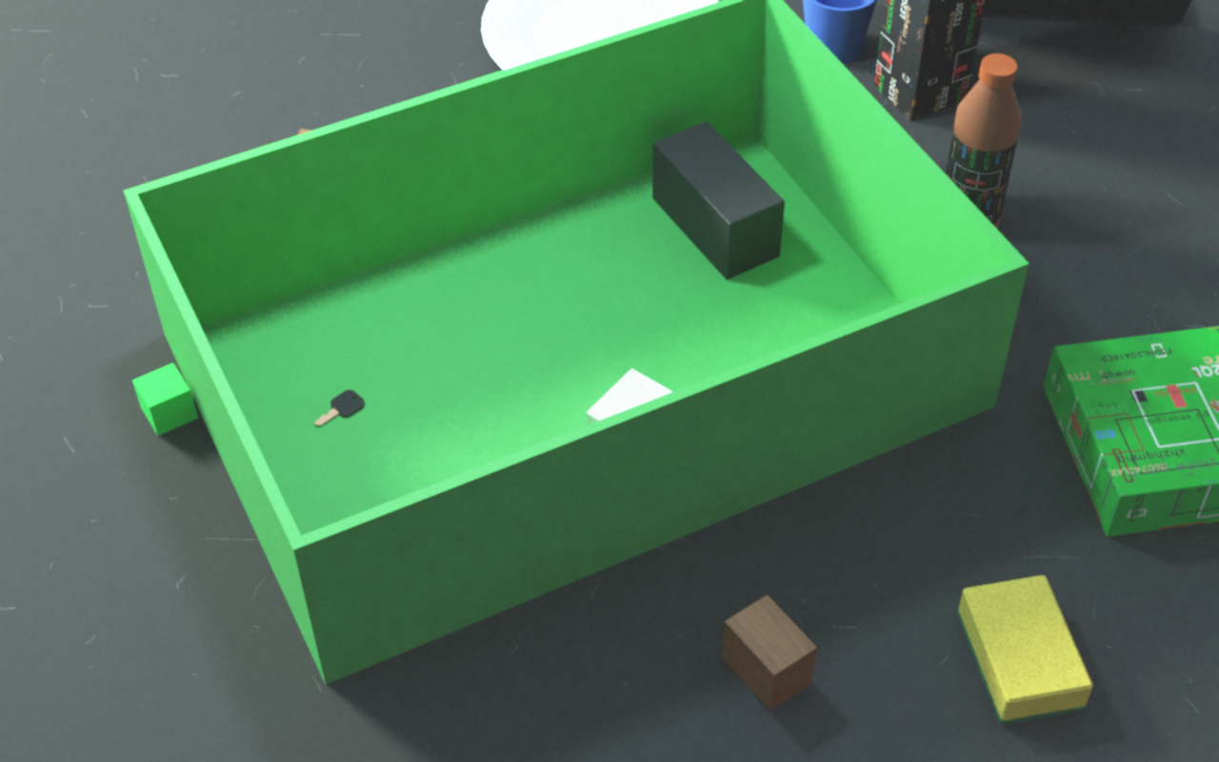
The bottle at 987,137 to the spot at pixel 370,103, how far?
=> about 61 cm
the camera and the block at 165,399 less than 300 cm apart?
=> yes
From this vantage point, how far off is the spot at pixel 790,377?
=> about 133 cm
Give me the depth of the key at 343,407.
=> about 150 cm
